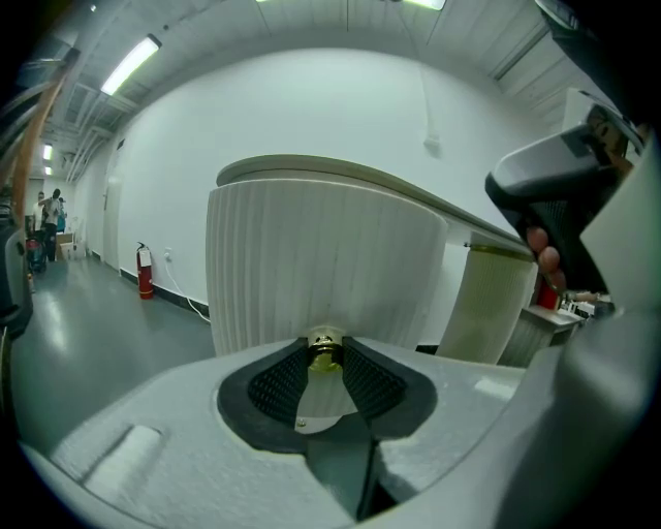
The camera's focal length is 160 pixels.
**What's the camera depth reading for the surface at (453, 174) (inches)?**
27.9

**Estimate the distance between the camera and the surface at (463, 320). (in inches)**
20.9

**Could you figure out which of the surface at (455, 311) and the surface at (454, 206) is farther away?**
surface at (455, 311)

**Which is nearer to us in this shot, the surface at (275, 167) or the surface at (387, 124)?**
surface at (275, 167)

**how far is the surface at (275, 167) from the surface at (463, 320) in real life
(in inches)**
32.5

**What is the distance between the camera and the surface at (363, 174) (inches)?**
7.0

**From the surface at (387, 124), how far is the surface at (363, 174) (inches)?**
35.3

